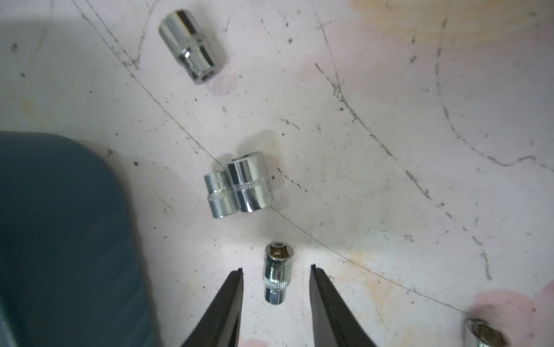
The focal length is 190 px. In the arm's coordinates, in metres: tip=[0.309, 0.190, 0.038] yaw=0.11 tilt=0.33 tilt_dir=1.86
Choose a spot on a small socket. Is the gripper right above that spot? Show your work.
Small socket: at (274, 276)
Spot straight below the gripper: (276, 267)
Gap right in the picture: about -0.001 m
Gap up in the picture: about -0.005 m
Picture right, in the arm's axes = (cos(yaw), sin(yaw)) = (cos(0.11), sin(0.11)) = (0.994, 0.110)
Picture up, in the arm's axes = (-sin(yaw), cos(yaw)) = (-0.110, 0.994)
Move = gap right * picture right + gap up * picture up = -0.001 * (0.994, 0.110) + (-0.005) * (-0.110, 0.994) = (0.000, -0.005) m
Target = tip + move = (0.309, 0.190) + (0.000, -0.005) = (0.309, 0.185) m
Length of the move = sqrt(0.000^2 + (-0.005)^2) = 0.005 m
Lined up (within 0.02 m)? 0.005 < 0.02, so yes
